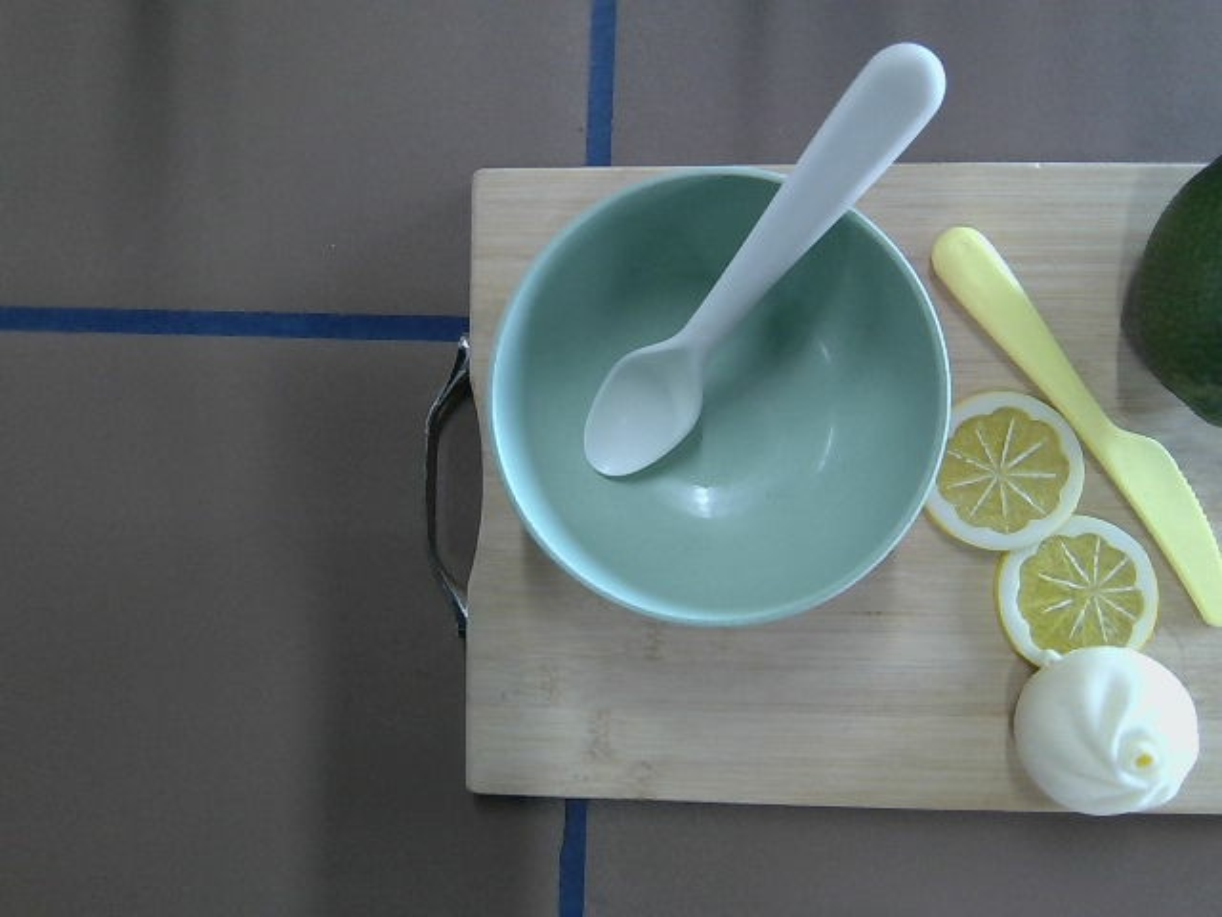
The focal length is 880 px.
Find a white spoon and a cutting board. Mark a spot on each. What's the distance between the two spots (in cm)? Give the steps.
White spoon: pixel (646, 402), depth ≈ 29.9 cm
Cutting board: pixel (871, 698), depth ≈ 33.1 cm
Gap across the image ≈ 13.9 cm
Depth gap = 33.1 - 29.9 = 3.2 cm
Straight-line distance = √(gap across the image² + depth gap²) = √(13.9² + 3.2²) = 14.3 cm
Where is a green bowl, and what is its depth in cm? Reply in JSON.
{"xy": [799, 478], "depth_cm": 30.2}
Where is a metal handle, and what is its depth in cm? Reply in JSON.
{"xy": [455, 390], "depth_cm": 35.1}
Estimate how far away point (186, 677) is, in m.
0.359
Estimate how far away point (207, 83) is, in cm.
35.8
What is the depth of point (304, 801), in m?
0.356
